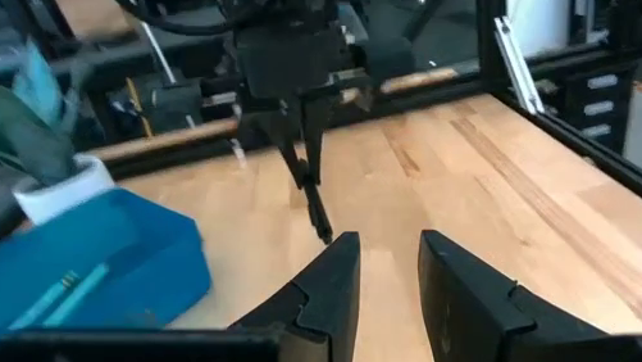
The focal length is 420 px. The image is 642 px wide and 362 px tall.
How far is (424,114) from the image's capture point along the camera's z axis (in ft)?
2.08

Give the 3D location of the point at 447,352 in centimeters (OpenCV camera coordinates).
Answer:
(2.5, 3.4, 8.0)

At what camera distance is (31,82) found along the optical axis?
0.51 metres

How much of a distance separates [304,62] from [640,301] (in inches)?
10.88

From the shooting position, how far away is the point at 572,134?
0.48 m

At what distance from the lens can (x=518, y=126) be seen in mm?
533

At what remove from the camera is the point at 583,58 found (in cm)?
63.1

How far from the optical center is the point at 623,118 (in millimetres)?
661

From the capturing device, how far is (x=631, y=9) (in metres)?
0.60

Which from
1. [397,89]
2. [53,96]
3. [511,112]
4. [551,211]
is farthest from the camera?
[397,89]

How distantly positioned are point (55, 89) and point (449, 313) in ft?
1.93

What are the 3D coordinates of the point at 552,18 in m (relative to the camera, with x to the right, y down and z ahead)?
(1.763, -1.234, 2.999)

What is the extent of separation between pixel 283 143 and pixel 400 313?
0.16 meters

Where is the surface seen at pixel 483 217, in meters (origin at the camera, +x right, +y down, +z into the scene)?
(0.156, 0.035, 0.387)

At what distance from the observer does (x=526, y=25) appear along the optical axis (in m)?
3.02

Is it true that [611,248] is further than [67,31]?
No

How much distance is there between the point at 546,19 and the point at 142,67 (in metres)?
3.10

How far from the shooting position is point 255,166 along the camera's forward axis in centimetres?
61.1

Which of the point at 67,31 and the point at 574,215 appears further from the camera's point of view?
the point at 67,31

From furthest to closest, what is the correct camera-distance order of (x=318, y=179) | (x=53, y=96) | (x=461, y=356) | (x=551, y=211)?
(x=53, y=96)
(x=551, y=211)
(x=318, y=179)
(x=461, y=356)

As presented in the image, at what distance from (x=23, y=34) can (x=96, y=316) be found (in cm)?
94.0

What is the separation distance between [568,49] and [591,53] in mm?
44

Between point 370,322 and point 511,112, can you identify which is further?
point 511,112
